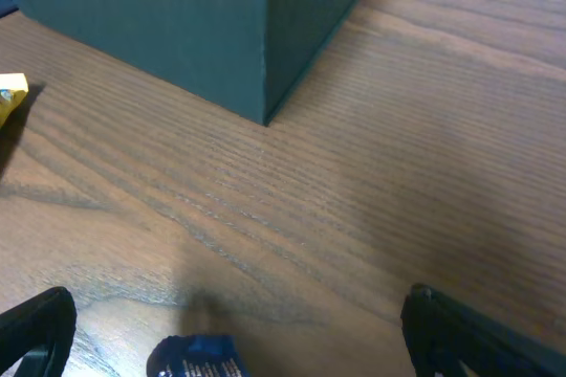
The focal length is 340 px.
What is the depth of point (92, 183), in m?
0.18
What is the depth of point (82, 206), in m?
0.17
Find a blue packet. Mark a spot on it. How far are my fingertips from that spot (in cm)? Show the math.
Where the fingertips would meet: pixel (235, 311), depth ~ 9.5 cm
Blue packet: pixel (198, 355), depth ~ 11.9 cm
Forward = object depth - fingertip depth = 11.9 - 9.5 = 2.4 cm
Right of the fingertips ~ -1.3 cm
Down from the fingertips ~ 2.4 cm
Distance = sqrt(forward**2 + right**2 + down**2) = sqrt(2.4**2 + (-1.3)**2 + 2.4**2) = 3.6 cm
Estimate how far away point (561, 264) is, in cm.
14.4
